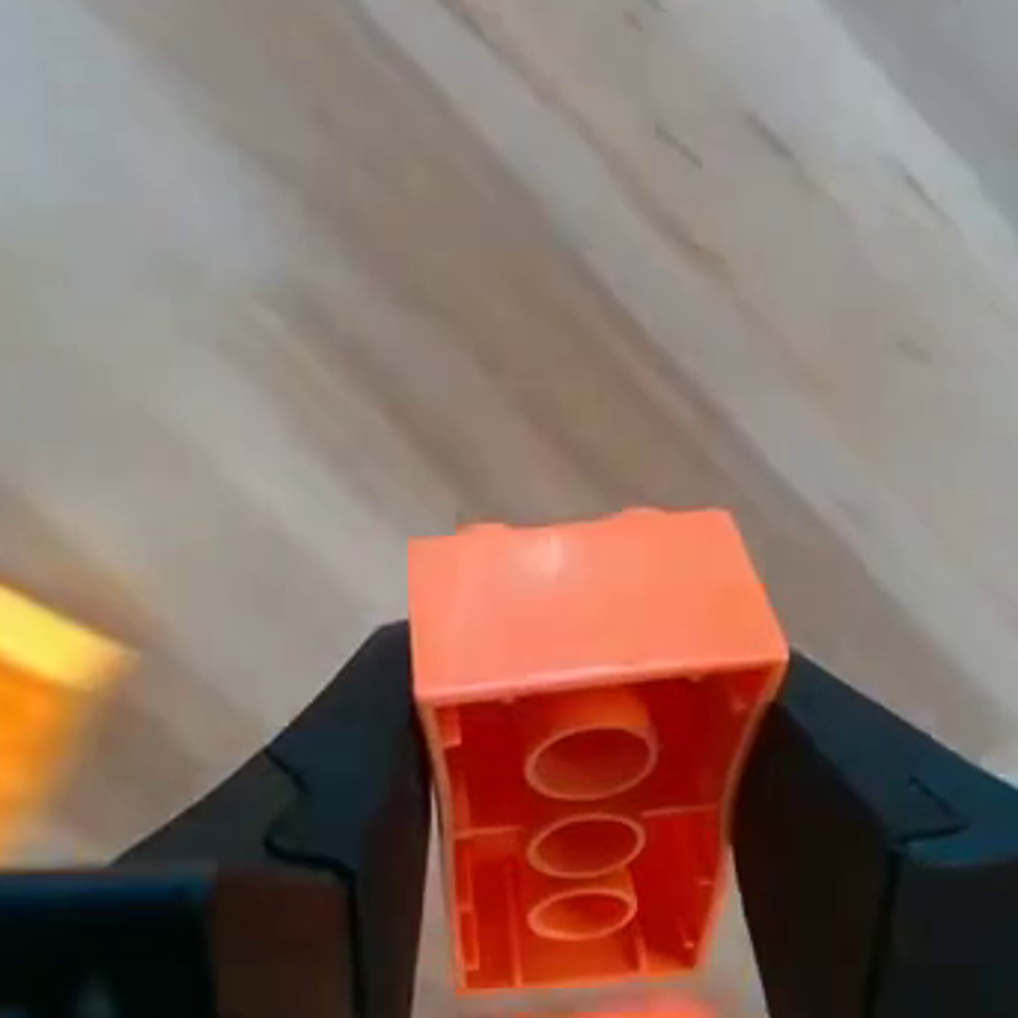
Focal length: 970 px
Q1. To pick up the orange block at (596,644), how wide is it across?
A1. Roughly 2.9cm.

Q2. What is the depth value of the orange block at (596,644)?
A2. About 8.4cm from the camera.

